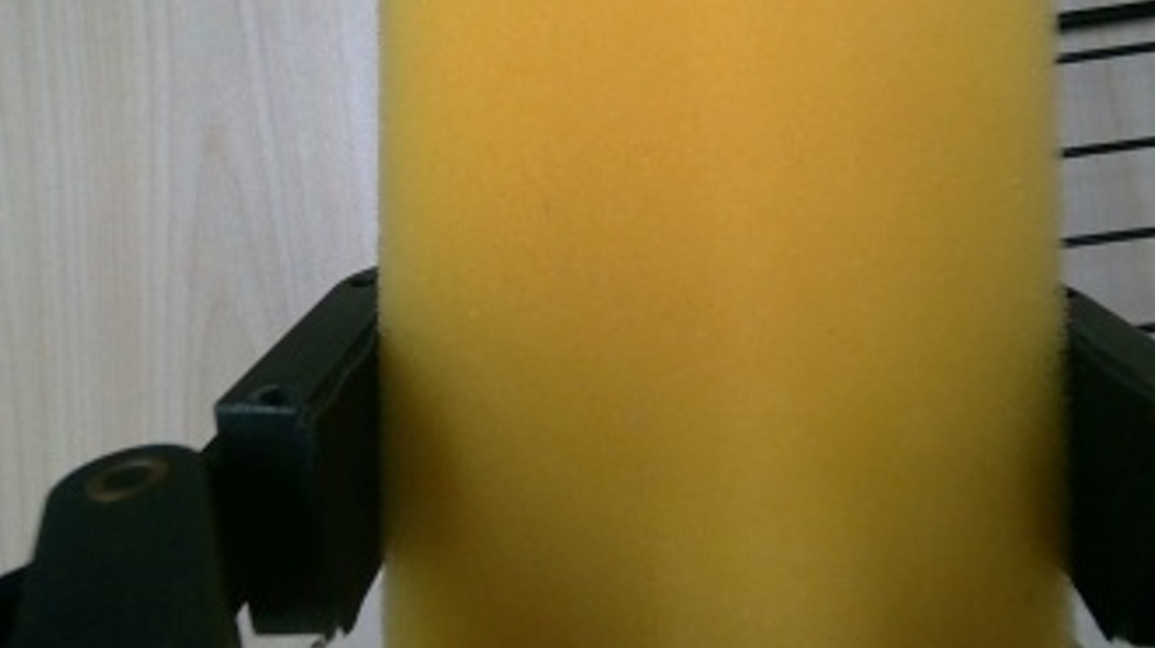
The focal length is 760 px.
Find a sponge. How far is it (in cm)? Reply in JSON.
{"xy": [715, 250], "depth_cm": 6.7}
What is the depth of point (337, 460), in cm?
7.0
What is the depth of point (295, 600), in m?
0.069
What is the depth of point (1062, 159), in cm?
17.9
